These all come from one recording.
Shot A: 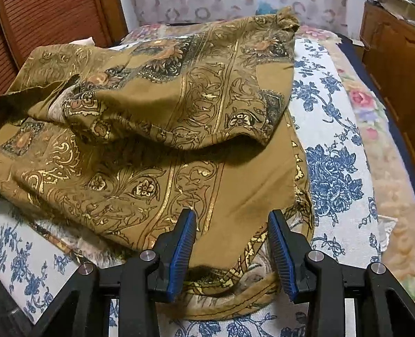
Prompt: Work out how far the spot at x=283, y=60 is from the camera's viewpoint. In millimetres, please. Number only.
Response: 201

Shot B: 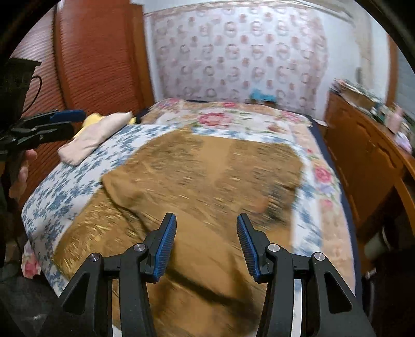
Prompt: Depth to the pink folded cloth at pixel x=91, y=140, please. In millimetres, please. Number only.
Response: 392

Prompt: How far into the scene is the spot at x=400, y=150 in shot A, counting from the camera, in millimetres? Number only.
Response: 459

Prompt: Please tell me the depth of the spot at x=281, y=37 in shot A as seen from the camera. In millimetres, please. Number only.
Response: 216

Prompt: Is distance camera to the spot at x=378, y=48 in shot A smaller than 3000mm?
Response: yep

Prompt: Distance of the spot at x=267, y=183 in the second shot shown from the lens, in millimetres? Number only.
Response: 233

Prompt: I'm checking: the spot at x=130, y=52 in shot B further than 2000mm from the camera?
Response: nope

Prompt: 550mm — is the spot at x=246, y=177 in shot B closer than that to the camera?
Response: yep

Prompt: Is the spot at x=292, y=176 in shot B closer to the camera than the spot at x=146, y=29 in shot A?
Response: yep

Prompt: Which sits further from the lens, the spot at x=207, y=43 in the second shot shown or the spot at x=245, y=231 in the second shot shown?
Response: spot at x=207, y=43 in the second shot shown

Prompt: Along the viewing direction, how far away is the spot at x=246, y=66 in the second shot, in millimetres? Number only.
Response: 1579

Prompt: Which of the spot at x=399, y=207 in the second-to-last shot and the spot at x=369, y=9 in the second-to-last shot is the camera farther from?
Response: spot at x=369, y=9 in the second-to-last shot

